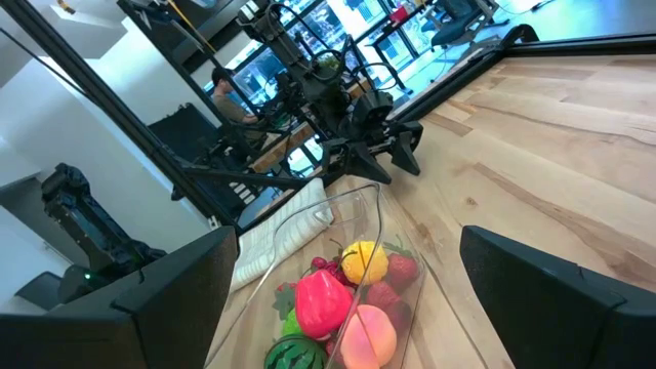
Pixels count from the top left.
the point at [636, 242] vs the point at [147, 236] closest: The point at [636, 242]
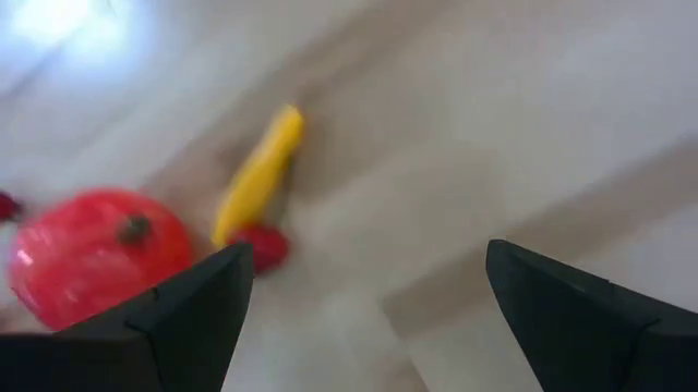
the point at [50, 229] vs the point at [187, 271] closest: The point at [187, 271]
